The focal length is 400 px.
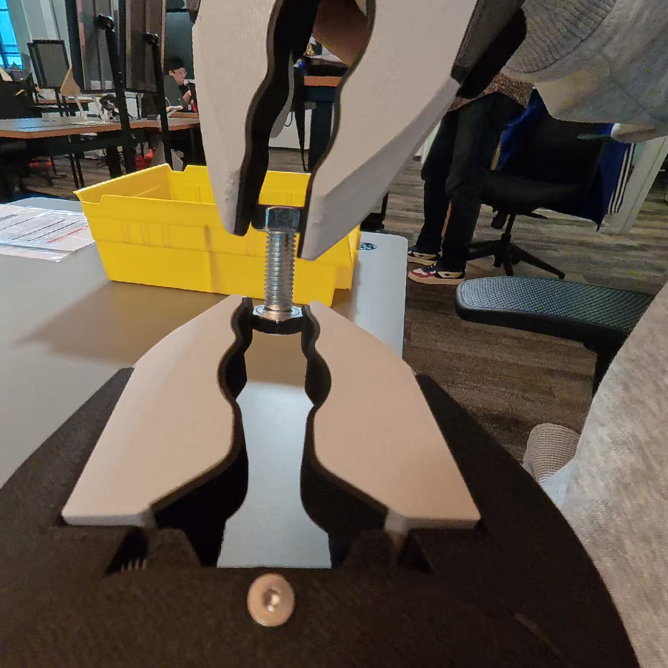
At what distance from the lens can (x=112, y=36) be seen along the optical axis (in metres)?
0.94

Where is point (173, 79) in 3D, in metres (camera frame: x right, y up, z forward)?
(-1.593, 2.521, 3.711)

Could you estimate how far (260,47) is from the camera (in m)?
0.10

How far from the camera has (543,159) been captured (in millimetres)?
2157

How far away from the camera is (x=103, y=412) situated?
0.252 ft

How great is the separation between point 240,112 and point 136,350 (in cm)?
27.8

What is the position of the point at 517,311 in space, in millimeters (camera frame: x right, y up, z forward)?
(159, 20, 378)

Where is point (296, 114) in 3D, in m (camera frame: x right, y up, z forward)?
(-0.154, 0.854, 1.529)

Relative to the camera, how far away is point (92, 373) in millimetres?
295

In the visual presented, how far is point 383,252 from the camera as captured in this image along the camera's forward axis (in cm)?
59.4

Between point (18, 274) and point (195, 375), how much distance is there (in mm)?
494

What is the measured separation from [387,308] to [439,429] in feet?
1.19

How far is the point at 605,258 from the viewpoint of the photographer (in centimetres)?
293.5

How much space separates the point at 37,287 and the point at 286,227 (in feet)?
1.42

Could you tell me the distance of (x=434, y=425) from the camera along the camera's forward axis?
83 mm

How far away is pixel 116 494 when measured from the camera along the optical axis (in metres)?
0.06
